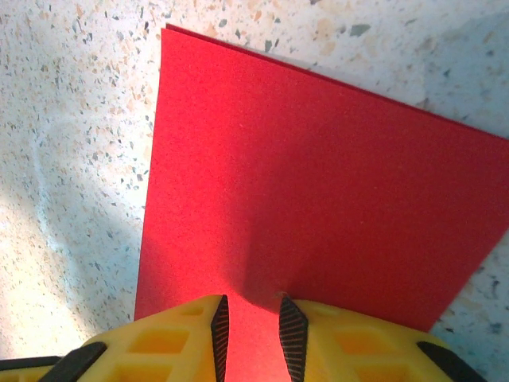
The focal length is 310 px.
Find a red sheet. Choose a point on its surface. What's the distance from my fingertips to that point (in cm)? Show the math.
Where the fingertips would meet: at (260, 309), depth ≈ 9.3 cm
Red sheet: at (299, 183), depth ≈ 7.8 cm
Forward = object depth − fingertip depth = 7.8 − 9.3 = -1.5 cm
Right of the fingertips ≈ 1.0 cm
Down from the fingertips ≈ -3.7 cm
Distance = √(forward² + right² + down²) = √((-1.5)² + 1.0² + (-3.7)²) = 4.1 cm
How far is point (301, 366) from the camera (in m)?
0.077
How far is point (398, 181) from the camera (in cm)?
6.5
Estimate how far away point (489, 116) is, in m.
0.054
